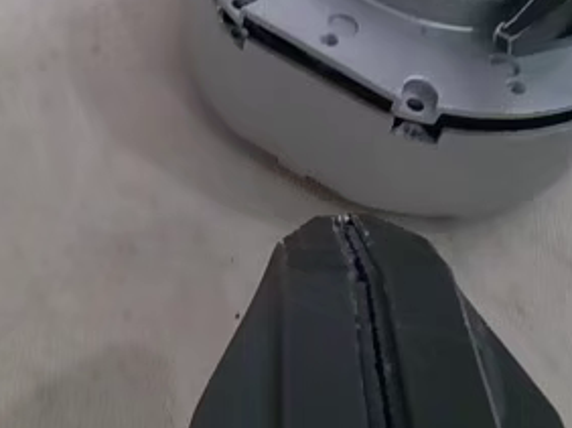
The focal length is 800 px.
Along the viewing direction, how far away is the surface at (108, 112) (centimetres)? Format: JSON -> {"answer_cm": 15.8}
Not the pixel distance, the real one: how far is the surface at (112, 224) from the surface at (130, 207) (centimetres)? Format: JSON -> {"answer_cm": 0.5}
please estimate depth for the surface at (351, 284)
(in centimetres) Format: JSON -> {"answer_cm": 7.3}
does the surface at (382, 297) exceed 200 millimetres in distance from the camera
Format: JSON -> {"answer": false}
